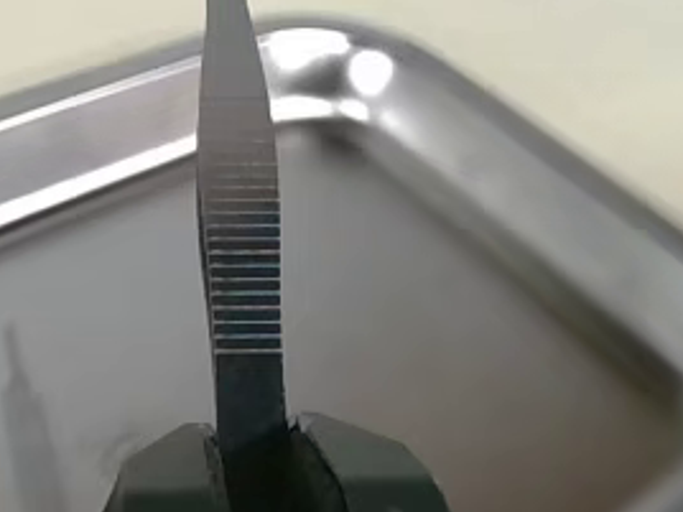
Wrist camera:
What's the camera's distance to the serrated forceps @ (233, 222) (inches)? Answer: 3.9 inches.
Relative to the camera, is point (72, 210) nearer than point (24, 485)? Reply YES or NO. Answer: NO.
Give me the range from the camera to point (457, 284). [inches] Answer: 11.5 inches.
Identify whichever of point (34, 120) and point (531, 197) lies farther from the camera. Answer: Point (531, 197).
depth from camera for point (90, 212)
[inches] Answer: 10.9 inches.
